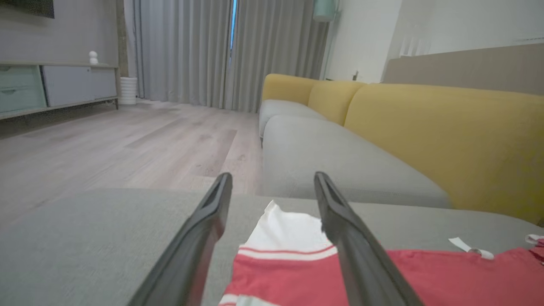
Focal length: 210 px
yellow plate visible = No
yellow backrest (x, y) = 425,128
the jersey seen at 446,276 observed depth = 0.8 ft
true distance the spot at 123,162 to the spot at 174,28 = 9.4 ft
